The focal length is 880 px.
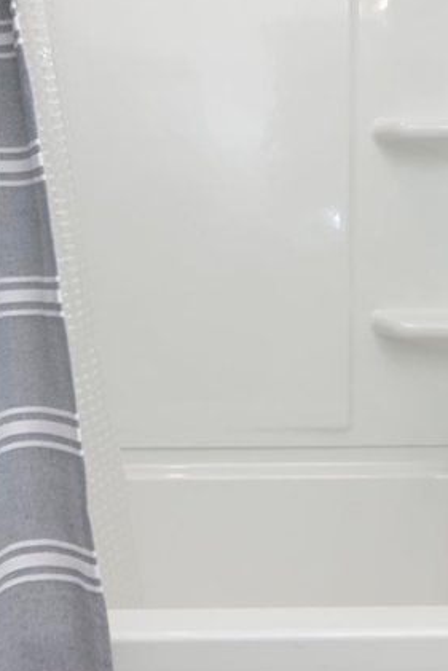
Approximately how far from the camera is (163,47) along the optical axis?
6.01 ft

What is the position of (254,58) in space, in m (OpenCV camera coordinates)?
(0.07, -0.60, 1.84)

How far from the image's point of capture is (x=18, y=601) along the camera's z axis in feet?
3.87

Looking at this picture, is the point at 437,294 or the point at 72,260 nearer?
the point at 72,260

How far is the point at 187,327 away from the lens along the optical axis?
1925 mm

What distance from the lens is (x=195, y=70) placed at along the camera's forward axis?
1.84 metres

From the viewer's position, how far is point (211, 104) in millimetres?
1852

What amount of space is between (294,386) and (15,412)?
0.90 metres

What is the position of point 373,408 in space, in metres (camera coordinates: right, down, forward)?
(0.33, 0.15, 1.97)

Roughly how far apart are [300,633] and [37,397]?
18.8 inches

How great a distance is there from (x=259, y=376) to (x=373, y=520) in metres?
0.38

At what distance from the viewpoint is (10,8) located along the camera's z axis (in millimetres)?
1072

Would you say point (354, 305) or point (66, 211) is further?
point (354, 305)

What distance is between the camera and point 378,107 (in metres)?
1.88

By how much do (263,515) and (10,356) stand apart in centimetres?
93

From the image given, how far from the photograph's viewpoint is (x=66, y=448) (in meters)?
1.16

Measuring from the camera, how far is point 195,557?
1.92 m

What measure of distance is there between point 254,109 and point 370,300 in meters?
0.49

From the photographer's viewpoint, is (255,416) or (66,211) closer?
(66,211)

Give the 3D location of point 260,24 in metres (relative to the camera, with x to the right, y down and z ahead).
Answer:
(0.08, -0.67, 1.83)

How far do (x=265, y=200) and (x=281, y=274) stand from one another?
17cm
